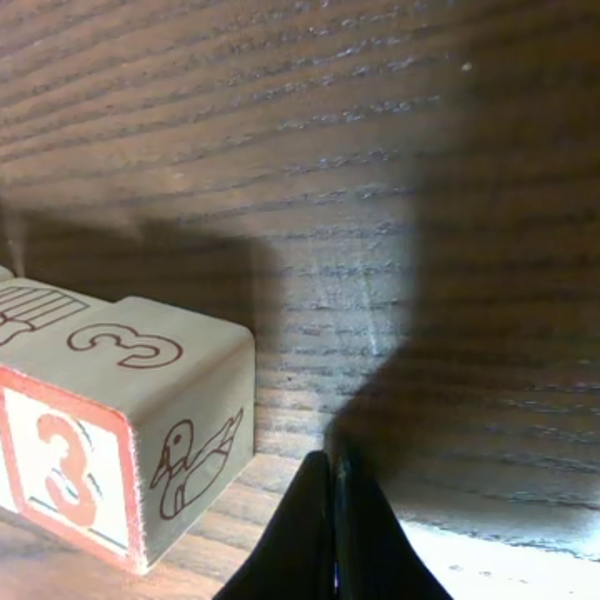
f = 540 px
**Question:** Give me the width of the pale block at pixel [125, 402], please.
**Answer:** Approximately 4.0 centimetres.

